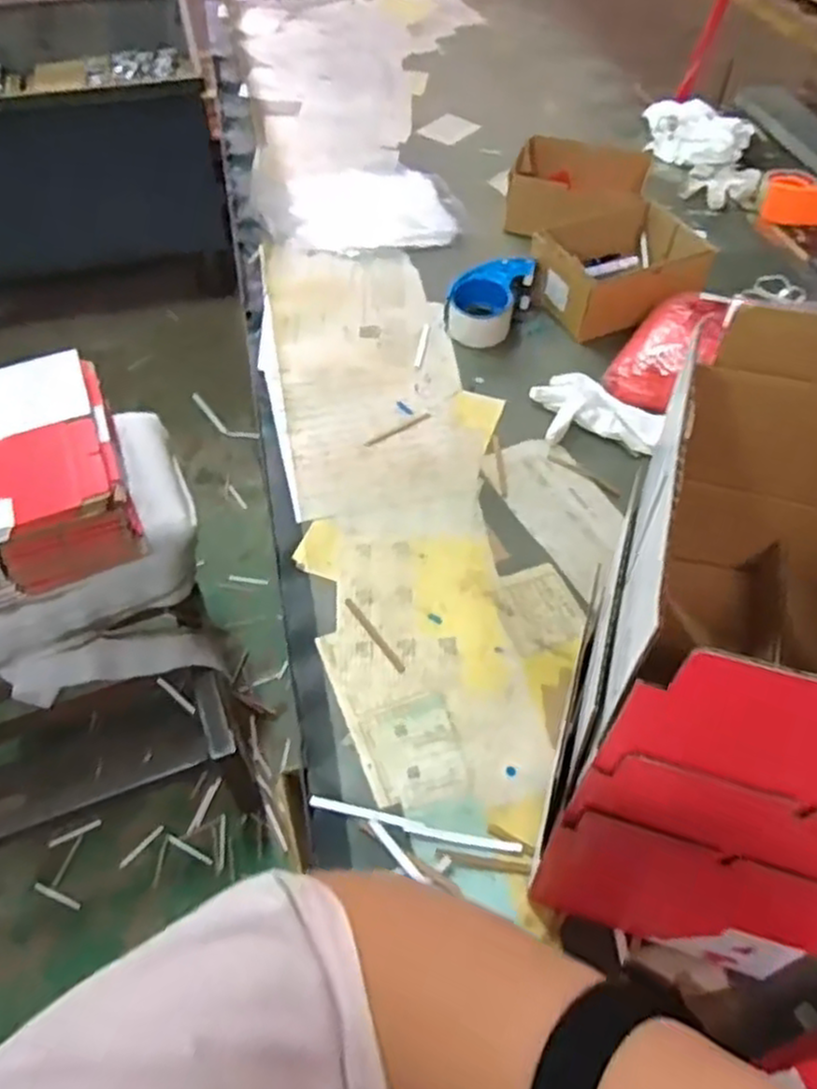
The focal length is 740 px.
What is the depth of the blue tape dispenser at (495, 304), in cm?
101.2
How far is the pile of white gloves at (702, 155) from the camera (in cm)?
129.5
